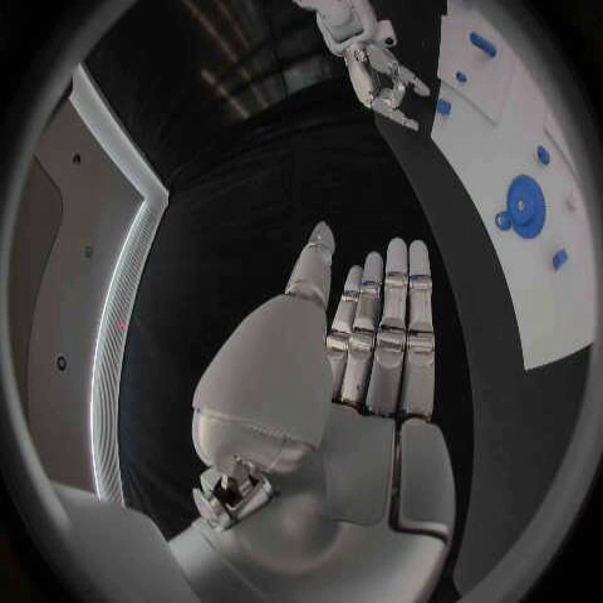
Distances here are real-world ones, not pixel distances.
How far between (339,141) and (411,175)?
0.884 m

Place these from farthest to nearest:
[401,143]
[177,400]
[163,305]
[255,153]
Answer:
[255,153] > [163,305] > [177,400] > [401,143]

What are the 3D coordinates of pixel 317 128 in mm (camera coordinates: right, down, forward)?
(101, -1100, 1087)

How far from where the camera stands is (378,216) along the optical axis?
0.695 meters

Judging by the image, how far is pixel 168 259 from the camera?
3.214ft

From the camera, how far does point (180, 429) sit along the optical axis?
0.591 meters

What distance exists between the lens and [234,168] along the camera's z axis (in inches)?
44.87

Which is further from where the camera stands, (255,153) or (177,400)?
(255,153)

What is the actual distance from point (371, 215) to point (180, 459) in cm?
127.3

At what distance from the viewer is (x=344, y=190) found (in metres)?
0.805

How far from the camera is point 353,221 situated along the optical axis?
0.730 metres

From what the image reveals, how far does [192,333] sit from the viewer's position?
2.432 ft

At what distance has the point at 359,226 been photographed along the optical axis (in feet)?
2.345

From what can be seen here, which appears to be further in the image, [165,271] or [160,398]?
[165,271]

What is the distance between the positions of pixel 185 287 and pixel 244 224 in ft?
1.480

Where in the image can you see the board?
[503, 140]

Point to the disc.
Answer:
(523,205)

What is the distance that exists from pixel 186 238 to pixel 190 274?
0.997 ft

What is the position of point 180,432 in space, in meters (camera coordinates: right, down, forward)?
(-0.577, 0.485, 0.584)
